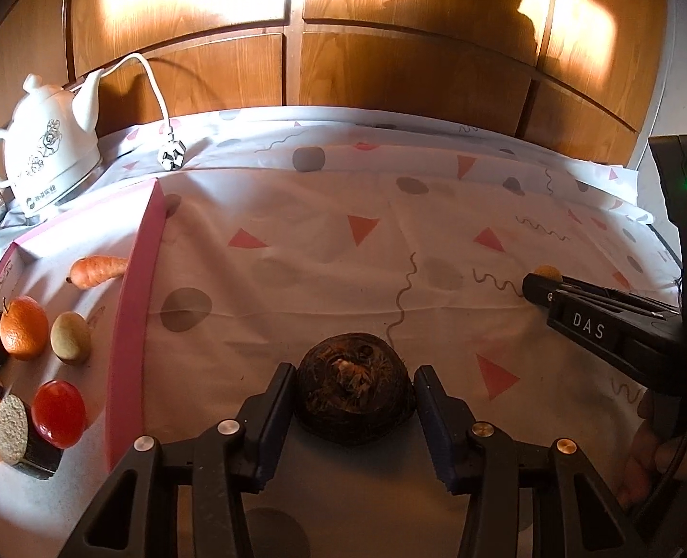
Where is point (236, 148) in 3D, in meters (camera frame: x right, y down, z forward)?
(-0.128, -0.156, 0.310)

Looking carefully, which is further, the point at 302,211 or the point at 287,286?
the point at 302,211

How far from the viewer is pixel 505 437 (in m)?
0.065

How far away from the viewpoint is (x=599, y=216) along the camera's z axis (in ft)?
0.990

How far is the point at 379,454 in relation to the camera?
10.1 centimetres

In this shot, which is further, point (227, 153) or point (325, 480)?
point (227, 153)

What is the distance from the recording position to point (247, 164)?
258mm

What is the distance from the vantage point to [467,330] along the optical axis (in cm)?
15.2

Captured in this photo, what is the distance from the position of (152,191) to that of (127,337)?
12.4 cm

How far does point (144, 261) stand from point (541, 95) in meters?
0.588

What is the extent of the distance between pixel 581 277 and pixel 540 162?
0.286m

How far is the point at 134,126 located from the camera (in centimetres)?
32.0

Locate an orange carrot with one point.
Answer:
(98, 270)

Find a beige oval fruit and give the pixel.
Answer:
[71,338]

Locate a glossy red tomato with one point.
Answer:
[60,413]

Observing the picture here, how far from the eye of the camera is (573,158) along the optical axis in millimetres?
399

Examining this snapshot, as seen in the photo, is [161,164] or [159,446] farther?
[161,164]

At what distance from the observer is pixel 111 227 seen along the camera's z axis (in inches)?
7.15

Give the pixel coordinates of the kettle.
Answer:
(45, 156)

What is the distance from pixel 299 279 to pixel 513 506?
0.149 m

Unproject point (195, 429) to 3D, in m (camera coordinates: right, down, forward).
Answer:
(-0.062, 0.061, 0.100)

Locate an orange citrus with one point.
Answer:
[24, 327]

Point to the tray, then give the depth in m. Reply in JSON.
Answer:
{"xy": [132, 324], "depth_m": 0.109}
